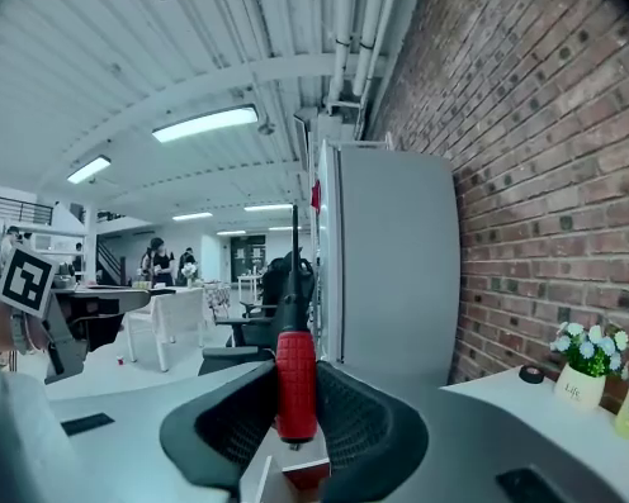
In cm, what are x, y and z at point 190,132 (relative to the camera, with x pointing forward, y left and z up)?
(161.7, 124.7, 127.8)

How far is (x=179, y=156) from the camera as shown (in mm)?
2500

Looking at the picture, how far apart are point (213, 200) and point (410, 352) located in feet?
13.66

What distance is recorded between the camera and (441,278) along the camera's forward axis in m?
0.67

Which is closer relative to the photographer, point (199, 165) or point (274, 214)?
point (199, 165)

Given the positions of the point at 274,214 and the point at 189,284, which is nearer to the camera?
the point at 189,284

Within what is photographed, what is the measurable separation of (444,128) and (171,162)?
3.61 m

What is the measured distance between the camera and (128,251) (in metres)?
3.39

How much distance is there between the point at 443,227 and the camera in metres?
0.69

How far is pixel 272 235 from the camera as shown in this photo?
408.3 centimetres

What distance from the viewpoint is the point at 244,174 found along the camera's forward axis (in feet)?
10.72

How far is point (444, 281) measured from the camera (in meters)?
0.67

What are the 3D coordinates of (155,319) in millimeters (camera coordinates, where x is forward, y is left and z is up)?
(1312, 1417, -586)

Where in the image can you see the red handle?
[294,383]

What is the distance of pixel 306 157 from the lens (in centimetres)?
257.2

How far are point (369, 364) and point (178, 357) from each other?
84.22 inches

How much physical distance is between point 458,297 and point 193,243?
4.40m

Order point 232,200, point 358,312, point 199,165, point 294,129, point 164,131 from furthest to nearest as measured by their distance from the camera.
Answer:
point 232,200 → point 199,165 → point 294,129 → point 164,131 → point 358,312
